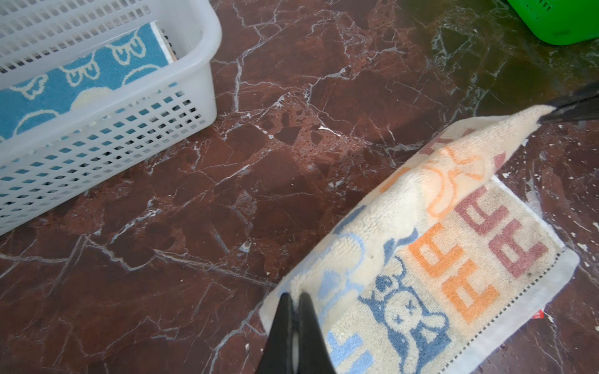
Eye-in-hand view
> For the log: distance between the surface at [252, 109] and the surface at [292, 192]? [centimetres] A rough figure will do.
Somewhere around 11 centimeters.
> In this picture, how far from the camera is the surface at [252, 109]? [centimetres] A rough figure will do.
Somewhere near 26 centimeters.
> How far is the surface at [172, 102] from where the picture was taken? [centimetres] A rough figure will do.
Approximately 18 centimeters.
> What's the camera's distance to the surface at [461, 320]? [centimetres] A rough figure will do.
It's about 19 centimeters away.
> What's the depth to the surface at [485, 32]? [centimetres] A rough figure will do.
Roughly 29 centimeters.
